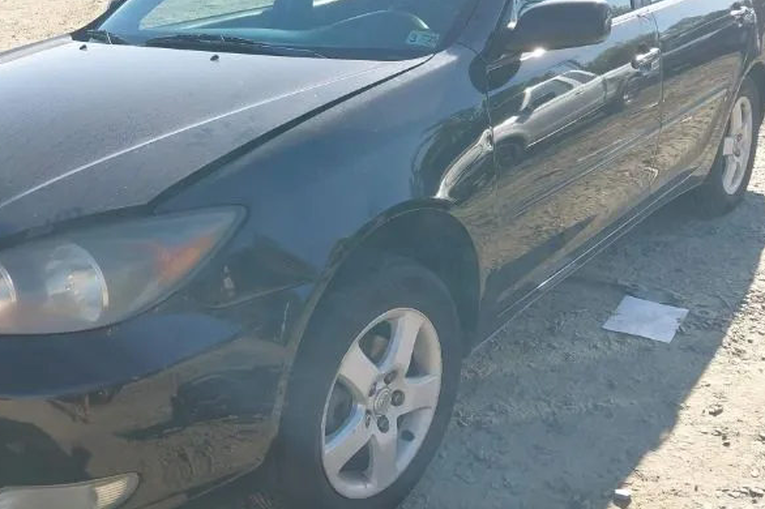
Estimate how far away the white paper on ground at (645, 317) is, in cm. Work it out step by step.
Opposite edges: (613, 311), (679, 327)
True span: about 27.0 cm
Span in pixels = sqrt((679 - 613)^2 + (327 - 311)^2) = 68 px
Focal length: about 860 px
Depth = focal length * true span / span in pixels = 860 * 27.0 / 68 = 341.5 cm
